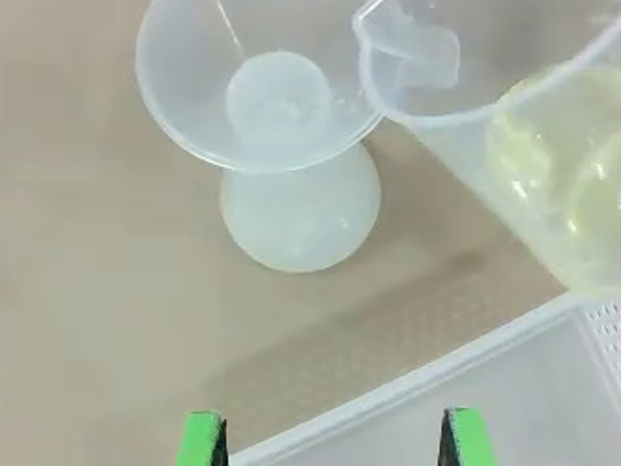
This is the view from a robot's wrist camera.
distance camera the surface at x=126, y=148
(Unit: m) Format: JSON
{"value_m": 0.470}
Depth reading at the surface at x=569, y=328 (m)? Format: JSON
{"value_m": 0.427}
Range to the surface at x=156, y=218 (m)? Format: JSON
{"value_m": 0.457}
What is the depth value of the surface at x=363, y=465 (m)? Format: JSON
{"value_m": 0.415}
Estimate the real-world distance between the surface at x=242, y=234 and the surface at x=126, y=148. (Unit: m) Format: JSON
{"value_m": 0.113}
Estimate the distance that separates the surface at x=363, y=465 and the surface at x=569, y=328. (Unit: m) Format: JSON
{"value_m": 0.164}
Say the depth of the surface at x=113, y=274. (Unit: m) Format: JSON
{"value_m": 0.450}
Estimate how far from the lens the surface at x=554, y=397 is. (Unit: m) Format: JSON
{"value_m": 0.418}
